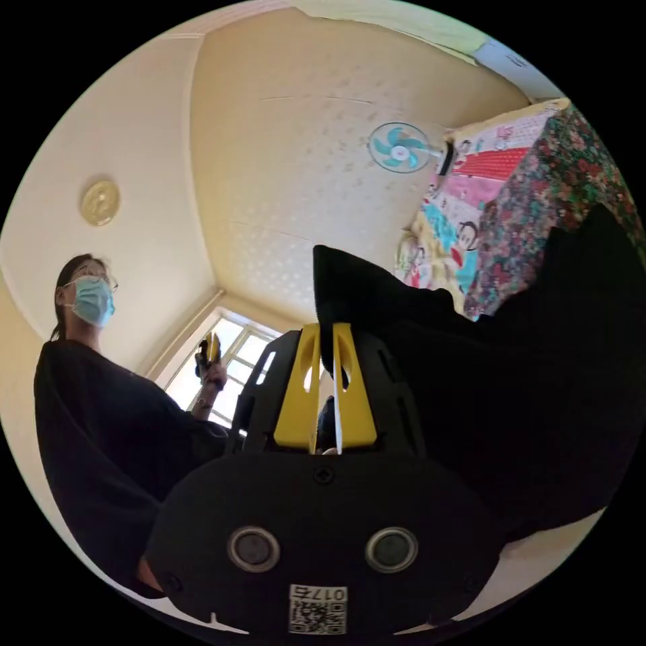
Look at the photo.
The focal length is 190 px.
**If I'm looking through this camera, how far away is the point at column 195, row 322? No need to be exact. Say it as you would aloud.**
two hundred fifty-four centimetres

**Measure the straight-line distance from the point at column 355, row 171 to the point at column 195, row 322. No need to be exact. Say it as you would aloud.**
two hundred eighty-eight centimetres

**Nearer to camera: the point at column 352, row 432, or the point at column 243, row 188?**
the point at column 352, row 432

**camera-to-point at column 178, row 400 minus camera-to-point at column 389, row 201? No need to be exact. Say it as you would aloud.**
eighty-nine centimetres

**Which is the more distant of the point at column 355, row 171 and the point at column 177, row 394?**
the point at column 177, row 394

